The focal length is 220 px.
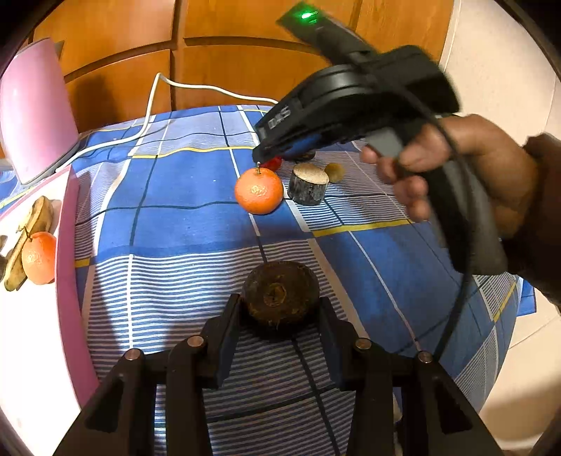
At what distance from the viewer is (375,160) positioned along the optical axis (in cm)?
11.7

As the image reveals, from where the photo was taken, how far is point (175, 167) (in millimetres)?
203

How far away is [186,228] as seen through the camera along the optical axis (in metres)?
0.151

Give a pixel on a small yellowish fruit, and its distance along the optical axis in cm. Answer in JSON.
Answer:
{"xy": [335, 173], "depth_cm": 22.1}

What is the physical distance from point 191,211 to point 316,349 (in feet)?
0.450

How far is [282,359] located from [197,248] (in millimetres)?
91

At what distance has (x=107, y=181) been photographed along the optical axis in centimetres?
16.7

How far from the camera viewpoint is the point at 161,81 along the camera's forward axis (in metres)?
0.293

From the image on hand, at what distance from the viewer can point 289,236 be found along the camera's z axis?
0.166 metres

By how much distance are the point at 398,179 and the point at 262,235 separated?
103mm

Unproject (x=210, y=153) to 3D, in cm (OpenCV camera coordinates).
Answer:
(-8.1, -10.8, 23.3)

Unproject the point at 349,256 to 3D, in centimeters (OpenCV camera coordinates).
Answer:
(5.4, 1.0, 16.0)

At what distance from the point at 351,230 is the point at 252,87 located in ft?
1.315

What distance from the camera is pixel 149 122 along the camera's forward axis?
0.293 meters

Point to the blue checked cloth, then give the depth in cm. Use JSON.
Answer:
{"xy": [182, 217], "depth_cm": 15.8}

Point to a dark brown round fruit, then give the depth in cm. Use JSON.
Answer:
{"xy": [281, 298], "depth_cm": 10.6}

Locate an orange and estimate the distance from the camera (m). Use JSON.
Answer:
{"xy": [258, 190], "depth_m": 0.156}

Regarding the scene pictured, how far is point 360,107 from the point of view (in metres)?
0.083

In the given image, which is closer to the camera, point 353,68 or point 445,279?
point 353,68

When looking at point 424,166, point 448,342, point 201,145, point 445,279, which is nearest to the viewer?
point 424,166

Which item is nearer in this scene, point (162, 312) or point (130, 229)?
point (162, 312)
